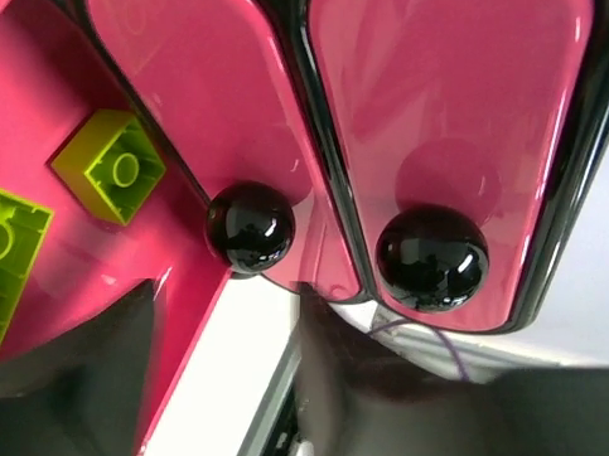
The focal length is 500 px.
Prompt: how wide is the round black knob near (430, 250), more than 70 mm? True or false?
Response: false

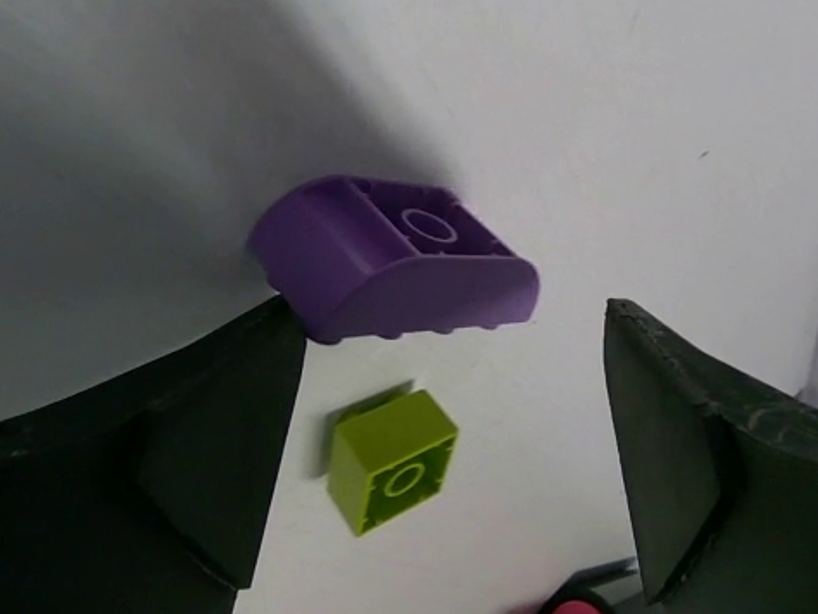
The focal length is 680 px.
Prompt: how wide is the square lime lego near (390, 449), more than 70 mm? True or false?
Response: false

